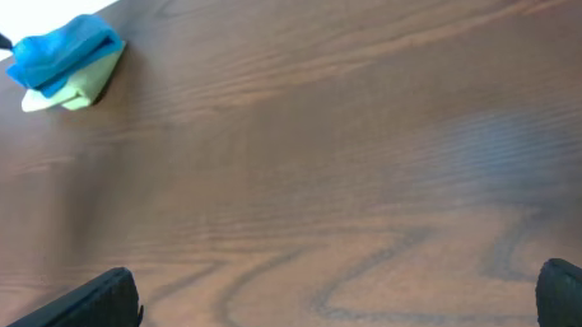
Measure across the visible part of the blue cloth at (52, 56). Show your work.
Actual size ≈ 15.0 cm
Opposite edges: (17, 82), (103, 20)
Size in pixels = sqrt((103 - 17)^2 + (82 - 20)^2) = 106 px
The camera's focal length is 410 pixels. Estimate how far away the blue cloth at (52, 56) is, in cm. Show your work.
Depth = focal length * actual size / size in pixels = 410 * 15.0 / 106 = 58.0 cm
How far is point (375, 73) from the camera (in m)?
0.408
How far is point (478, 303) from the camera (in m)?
0.276
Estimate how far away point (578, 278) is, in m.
0.080
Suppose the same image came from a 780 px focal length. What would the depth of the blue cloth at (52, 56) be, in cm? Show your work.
Depth = focal length * actual size / size in pixels = 780 * 15.0 / 106 = 110.4 cm
